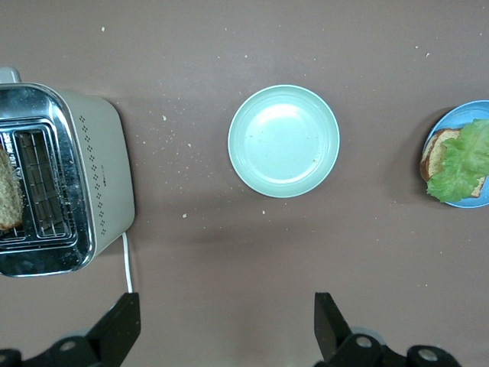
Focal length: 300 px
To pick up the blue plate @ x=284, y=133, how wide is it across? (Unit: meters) 0.198 m.
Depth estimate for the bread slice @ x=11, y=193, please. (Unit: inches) 14.6 in.
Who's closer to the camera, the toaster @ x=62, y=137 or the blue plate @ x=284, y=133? The toaster.
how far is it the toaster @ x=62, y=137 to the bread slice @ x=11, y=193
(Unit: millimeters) 102 mm.
